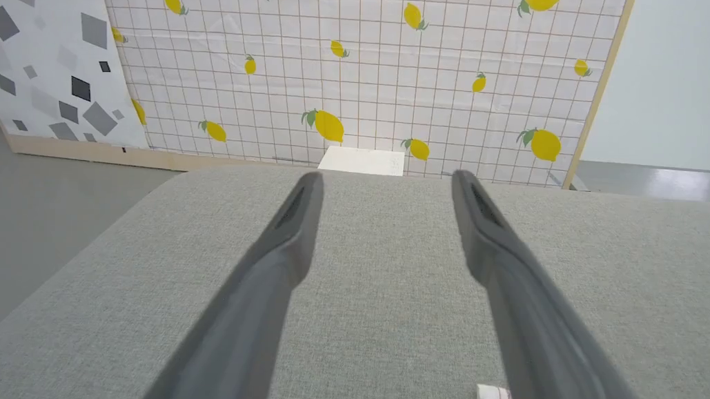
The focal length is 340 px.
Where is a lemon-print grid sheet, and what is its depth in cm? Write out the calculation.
Location: (395, 86)
Edges: (119, 44), (598, 82)
Span in pixels = √((598 - 119)² + (82 - 44)²) = 481 px
Actual span ≈ 123.6 cm
Distance = focal length · actual span / span in pixels = 340 · 123.6 / 481 = 87.4 cm
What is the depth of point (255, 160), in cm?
102.9
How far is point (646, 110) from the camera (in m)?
1.004
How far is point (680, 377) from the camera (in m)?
0.208
